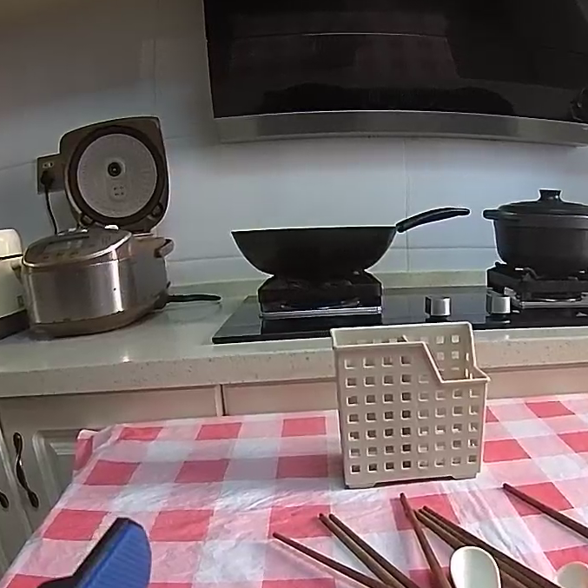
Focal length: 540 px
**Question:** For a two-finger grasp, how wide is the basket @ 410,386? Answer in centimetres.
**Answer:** I'd put it at 14.1 centimetres.

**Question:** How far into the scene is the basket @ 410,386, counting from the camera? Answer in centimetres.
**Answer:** 50.2 centimetres from the camera.

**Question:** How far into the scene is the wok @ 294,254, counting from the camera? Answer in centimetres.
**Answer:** Estimated at 88.2 centimetres.

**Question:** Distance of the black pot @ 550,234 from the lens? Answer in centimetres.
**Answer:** 91.8 centimetres.

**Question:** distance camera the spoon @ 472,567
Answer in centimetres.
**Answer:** Close to 37.3 centimetres.

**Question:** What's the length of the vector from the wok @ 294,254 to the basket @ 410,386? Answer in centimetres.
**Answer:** Best guess: 46.6 centimetres.

